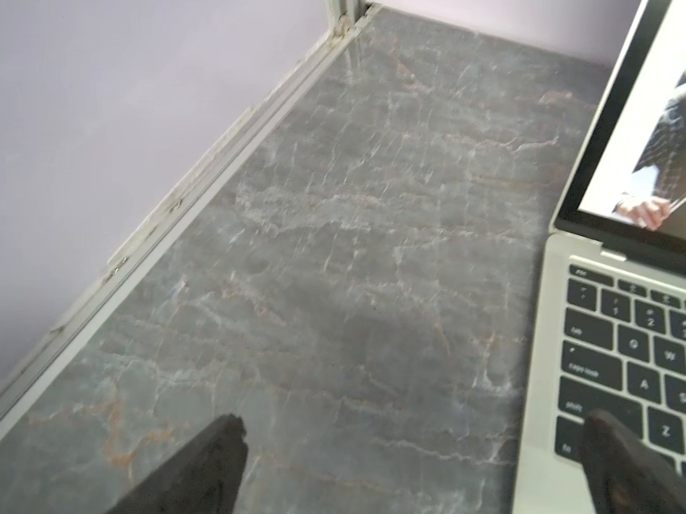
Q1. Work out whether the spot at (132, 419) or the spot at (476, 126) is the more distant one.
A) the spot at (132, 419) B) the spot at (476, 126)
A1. B) the spot at (476, 126)

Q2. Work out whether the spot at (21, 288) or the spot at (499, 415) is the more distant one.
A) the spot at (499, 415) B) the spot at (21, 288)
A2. B) the spot at (21, 288)

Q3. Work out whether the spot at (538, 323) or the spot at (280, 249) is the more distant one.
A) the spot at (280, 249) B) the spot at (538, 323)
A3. A) the spot at (280, 249)

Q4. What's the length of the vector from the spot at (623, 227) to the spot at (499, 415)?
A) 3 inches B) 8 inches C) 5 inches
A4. C) 5 inches

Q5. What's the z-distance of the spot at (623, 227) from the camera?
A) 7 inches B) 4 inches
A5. A) 7 inches

